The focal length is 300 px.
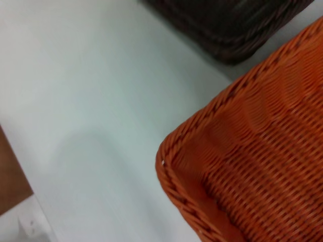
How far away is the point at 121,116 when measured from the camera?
0.370 m

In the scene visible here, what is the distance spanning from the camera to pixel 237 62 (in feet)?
1.169

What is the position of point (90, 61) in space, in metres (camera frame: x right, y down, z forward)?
(-0.098, -0.080, 0.406)

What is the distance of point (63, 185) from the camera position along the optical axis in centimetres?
35.7

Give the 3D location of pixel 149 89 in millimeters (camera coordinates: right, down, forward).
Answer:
(-19, -39, 373)

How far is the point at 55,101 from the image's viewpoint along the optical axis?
398mm

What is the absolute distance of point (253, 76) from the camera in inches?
10.88

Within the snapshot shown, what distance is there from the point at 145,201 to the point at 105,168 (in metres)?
0.061

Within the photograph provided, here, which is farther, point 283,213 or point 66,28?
point 66,28

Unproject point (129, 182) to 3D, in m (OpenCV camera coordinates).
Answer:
(-0.039, 0.068, 0.342)

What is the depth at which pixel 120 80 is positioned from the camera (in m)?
0.386

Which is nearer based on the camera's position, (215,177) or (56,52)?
(215,177)

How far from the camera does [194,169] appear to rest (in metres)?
0.295

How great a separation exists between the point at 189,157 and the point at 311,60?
152mm

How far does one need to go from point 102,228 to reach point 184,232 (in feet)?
0.292

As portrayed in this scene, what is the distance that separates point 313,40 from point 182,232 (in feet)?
0.735

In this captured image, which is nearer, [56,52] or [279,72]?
[279,72]

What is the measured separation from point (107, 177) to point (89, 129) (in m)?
0.065

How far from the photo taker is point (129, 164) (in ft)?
1.141

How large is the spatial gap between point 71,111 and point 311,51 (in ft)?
0.917

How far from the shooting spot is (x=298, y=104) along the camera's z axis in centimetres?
31.9
